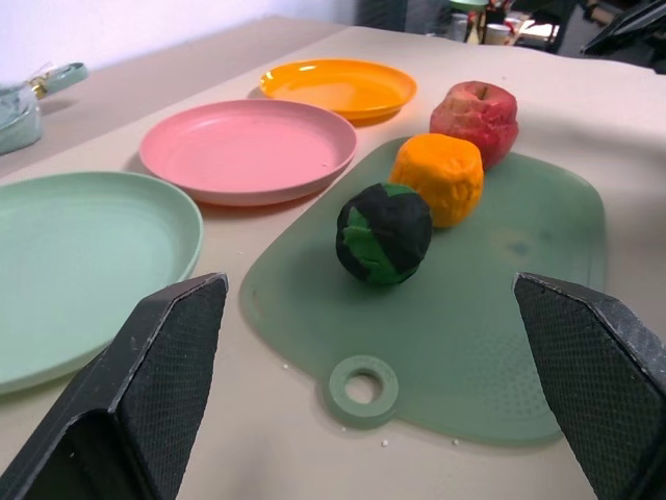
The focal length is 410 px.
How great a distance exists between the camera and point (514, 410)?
0.639ft

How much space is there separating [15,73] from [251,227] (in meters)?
0.41

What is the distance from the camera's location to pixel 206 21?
733 millimetres

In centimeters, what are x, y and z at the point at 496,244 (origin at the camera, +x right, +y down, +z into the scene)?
(11.7, -0.6, 29.4)

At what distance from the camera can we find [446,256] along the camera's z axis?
0.28 meters

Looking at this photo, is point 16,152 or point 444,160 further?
point 16,152

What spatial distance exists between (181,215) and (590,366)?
0.868 feet

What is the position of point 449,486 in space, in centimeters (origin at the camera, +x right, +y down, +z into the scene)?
(4.7, 9.7, 16.9)

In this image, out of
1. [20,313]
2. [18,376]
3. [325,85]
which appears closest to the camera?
[18,376]

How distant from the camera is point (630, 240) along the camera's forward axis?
306 mm

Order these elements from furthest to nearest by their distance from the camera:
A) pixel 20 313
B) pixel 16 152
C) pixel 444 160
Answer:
pixel 16 152 > pixel 444 160 > pixel 20 313

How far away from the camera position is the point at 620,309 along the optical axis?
7.1cm

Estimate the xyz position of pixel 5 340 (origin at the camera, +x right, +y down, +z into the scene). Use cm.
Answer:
(-17.1, 4.6, 21.0)

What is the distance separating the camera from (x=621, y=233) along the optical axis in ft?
1.02

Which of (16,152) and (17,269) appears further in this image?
(16,152)

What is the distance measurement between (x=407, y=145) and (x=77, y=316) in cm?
23.2

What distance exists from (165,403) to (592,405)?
0.07 m

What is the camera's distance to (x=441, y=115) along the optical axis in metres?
0.36

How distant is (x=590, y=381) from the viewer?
7.2cm

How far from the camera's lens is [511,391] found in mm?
202

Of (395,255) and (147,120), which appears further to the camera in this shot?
(147,120)

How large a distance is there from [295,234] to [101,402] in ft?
0.79

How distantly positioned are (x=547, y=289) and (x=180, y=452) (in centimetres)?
7.7
